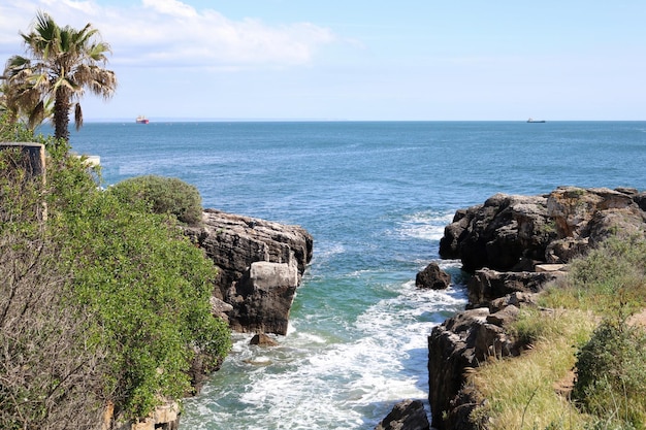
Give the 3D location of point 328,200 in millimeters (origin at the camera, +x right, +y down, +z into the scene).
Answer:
(586, -1492, 66688)

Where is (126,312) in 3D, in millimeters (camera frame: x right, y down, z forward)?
(-4125, 2057, 13547)

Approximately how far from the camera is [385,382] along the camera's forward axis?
70.4 feet

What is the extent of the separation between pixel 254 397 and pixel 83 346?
32.6 feet

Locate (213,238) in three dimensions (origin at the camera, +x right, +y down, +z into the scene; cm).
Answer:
(-505, 109, 2966)

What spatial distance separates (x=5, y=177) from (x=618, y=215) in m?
23.2

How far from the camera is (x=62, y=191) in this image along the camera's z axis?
16828mm

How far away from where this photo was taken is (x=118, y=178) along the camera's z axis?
2972 inches

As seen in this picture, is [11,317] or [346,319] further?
[346,319]

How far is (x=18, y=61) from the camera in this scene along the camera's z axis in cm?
2538

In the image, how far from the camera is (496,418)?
10.9m

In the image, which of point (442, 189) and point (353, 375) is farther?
point (442, 189)

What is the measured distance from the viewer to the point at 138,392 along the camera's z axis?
12898mm

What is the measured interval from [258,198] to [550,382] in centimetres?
5519

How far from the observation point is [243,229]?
3169cm

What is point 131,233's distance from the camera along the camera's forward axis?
55.6 ft

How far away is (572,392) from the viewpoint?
467 inches

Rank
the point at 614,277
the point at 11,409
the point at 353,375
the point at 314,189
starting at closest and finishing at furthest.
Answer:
the point at 11,409 < the point at 614,277 < the point at 353,375 < the point at 314,189

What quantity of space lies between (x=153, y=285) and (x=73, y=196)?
3345 mm

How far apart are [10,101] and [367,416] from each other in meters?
18.0

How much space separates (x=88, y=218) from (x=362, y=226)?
3677 cm

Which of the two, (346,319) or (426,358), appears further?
(346,319)

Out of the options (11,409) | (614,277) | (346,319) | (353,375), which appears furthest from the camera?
(346,319)
